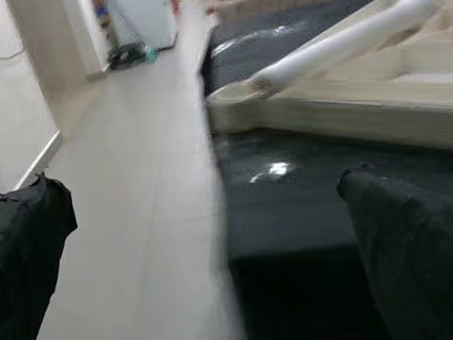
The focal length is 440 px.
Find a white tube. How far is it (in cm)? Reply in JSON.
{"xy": [387, 28], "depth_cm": 45.8}
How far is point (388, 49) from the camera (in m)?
0.456
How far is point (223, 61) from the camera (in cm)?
71.7
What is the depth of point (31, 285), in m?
0.080
